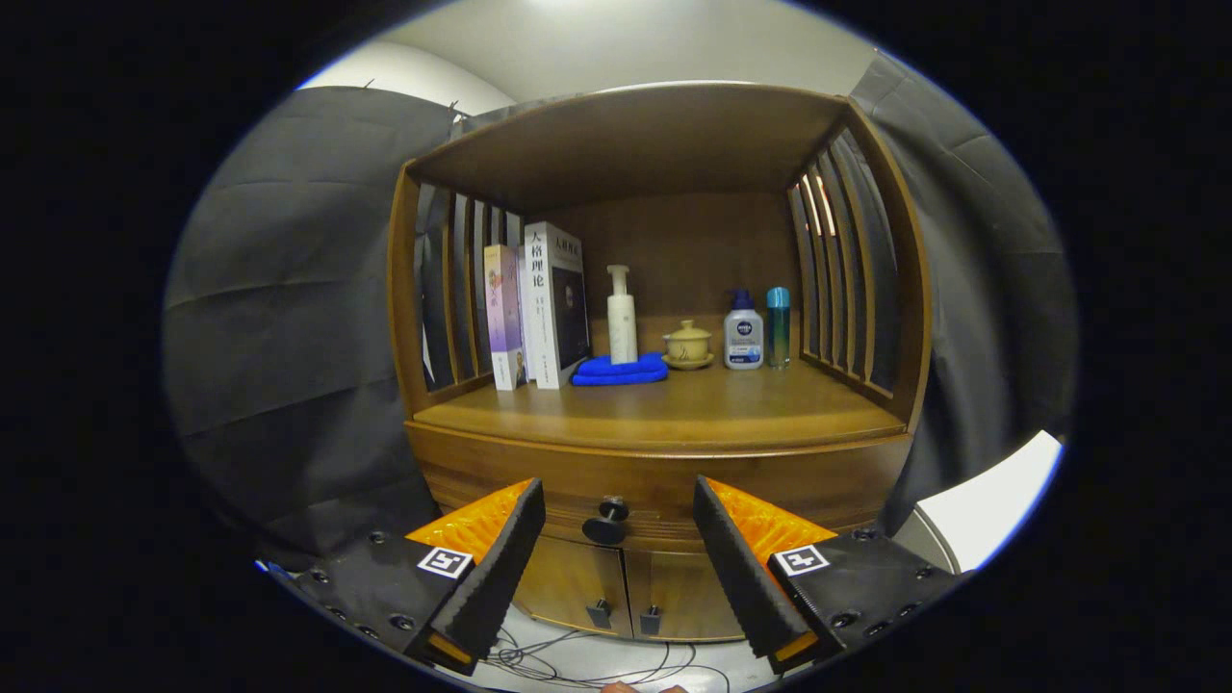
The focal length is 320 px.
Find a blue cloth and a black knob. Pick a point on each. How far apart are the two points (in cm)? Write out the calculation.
Blue cloth: at (597, 372), depth ~ 44.9 cm
Black knob: at (601, 527), depth ~ 24.3 cm
Gap across the image ~ 15.2 cm
Depth gap = 44.9 - 24.3 = 20.6 cm
Straight-line distance = sqrt(gap across the image**2 + depth gap**2) = sqrt(15.2**2 + 20.6**2) = 25.6 cm
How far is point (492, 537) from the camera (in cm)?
8.5
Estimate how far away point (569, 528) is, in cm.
28.0
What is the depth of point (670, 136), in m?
0.301
